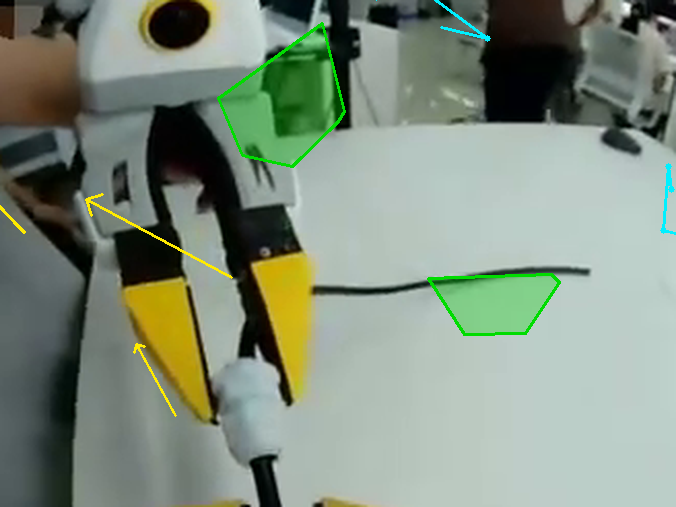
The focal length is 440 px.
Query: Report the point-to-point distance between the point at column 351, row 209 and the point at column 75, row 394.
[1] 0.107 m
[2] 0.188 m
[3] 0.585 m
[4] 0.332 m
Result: 4
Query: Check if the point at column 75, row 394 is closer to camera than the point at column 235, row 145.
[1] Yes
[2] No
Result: 2
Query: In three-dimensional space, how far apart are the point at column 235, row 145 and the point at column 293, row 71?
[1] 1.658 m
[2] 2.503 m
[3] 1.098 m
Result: 2
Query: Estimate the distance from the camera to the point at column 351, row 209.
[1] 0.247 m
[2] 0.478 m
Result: 2
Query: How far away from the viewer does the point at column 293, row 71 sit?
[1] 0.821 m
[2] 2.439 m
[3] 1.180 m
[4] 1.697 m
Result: 2
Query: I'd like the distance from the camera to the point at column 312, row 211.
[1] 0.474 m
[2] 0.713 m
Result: 1
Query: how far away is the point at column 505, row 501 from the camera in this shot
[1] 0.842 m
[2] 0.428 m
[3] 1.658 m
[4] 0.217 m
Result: 4
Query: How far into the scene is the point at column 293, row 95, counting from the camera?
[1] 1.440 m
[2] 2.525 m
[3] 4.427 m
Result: 2
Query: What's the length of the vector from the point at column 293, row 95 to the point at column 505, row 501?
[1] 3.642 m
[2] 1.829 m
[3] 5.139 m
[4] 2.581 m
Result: 4
